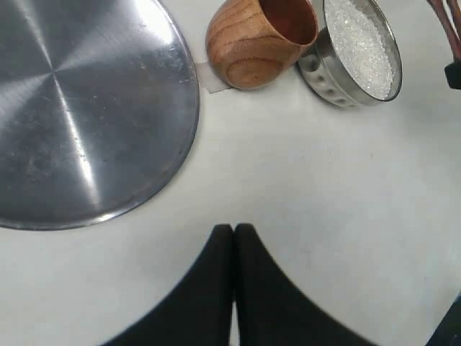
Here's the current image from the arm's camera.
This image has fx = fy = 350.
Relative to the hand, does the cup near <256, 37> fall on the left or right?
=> Right
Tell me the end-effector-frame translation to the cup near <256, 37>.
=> Right: 19 mm, up: 62 mm, forward: 176 mm
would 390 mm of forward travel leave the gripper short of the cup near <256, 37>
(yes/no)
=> No
